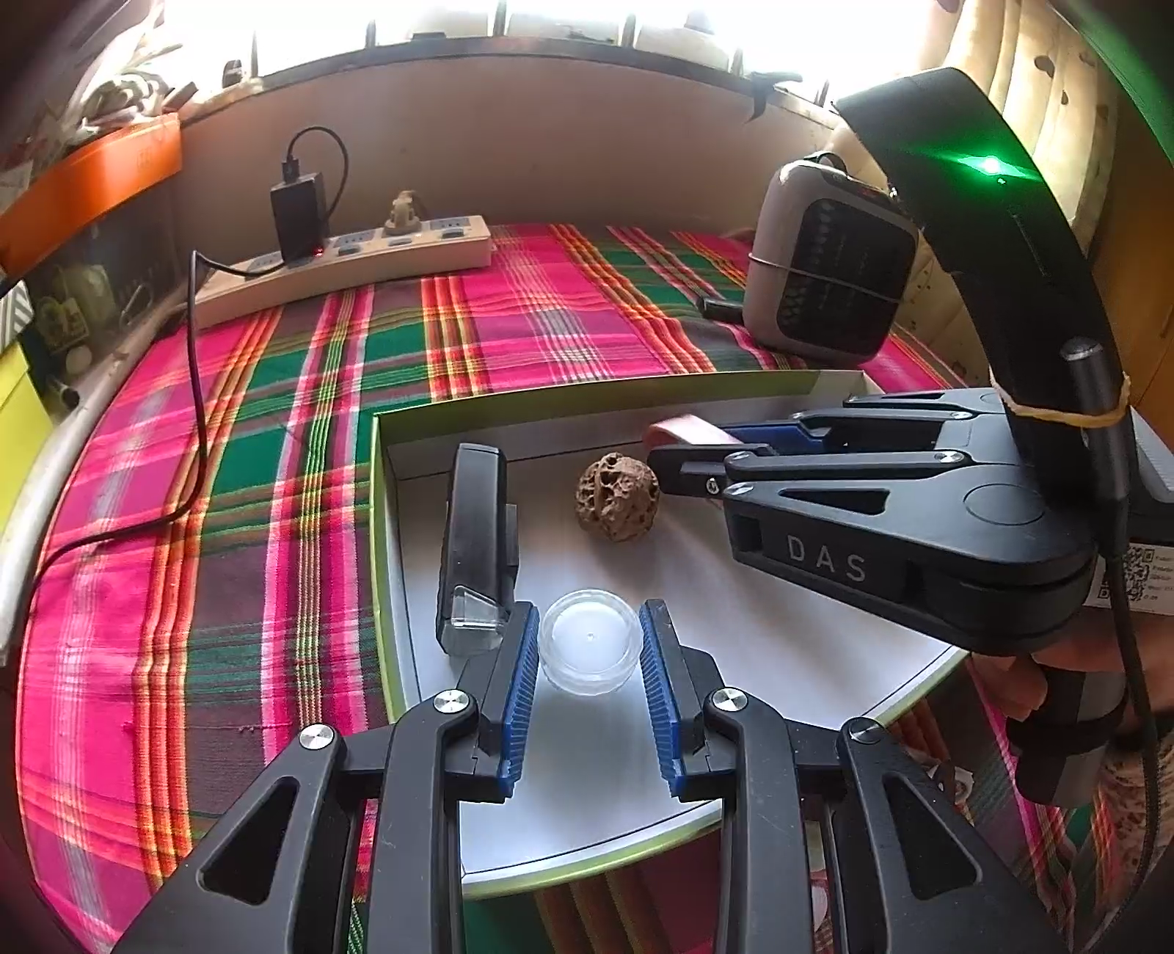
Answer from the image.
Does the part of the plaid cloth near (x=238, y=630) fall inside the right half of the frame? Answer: No
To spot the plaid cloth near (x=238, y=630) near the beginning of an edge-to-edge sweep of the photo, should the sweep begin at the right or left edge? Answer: Left
